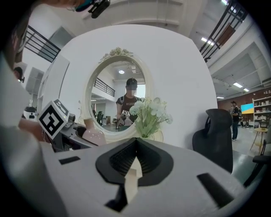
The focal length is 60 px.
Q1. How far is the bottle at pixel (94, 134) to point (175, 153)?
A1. ~199 mm

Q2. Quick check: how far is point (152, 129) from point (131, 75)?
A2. ~378 mm

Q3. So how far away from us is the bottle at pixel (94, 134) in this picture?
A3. ~160 mm

